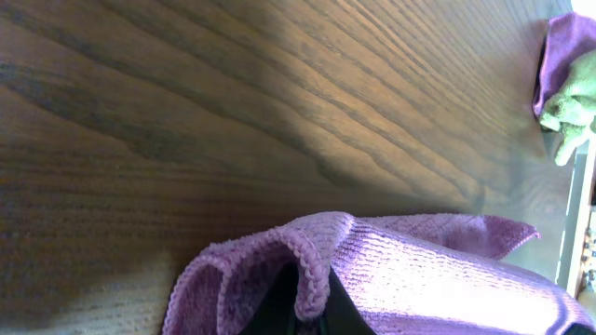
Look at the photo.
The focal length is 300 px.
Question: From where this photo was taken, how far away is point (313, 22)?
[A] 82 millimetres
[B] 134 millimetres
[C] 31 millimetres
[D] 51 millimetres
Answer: [B]

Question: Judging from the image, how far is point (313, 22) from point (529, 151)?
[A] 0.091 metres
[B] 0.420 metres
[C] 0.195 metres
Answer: [B]

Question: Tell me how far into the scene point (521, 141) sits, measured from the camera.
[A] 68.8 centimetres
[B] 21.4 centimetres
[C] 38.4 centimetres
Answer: [C]

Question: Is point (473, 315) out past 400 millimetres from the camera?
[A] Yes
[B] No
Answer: [B]

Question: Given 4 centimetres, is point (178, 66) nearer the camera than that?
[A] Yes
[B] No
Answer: [B]

